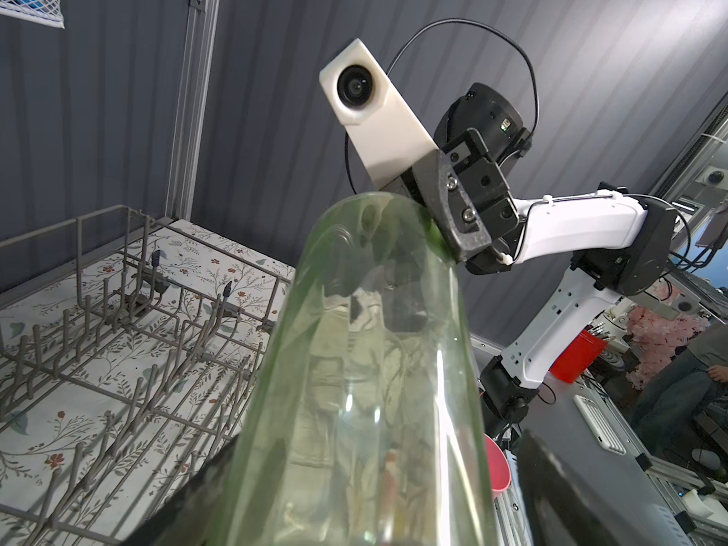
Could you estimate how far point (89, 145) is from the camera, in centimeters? approximately 51.6 centimeters
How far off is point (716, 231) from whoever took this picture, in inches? approximately 20.7 inches
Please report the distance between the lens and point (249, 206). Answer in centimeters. approximately 78.1 centimeters
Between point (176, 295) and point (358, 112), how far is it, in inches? approximately 20.7 inches
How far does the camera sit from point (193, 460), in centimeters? approximately 37.6 centimeters
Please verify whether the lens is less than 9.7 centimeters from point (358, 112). nope
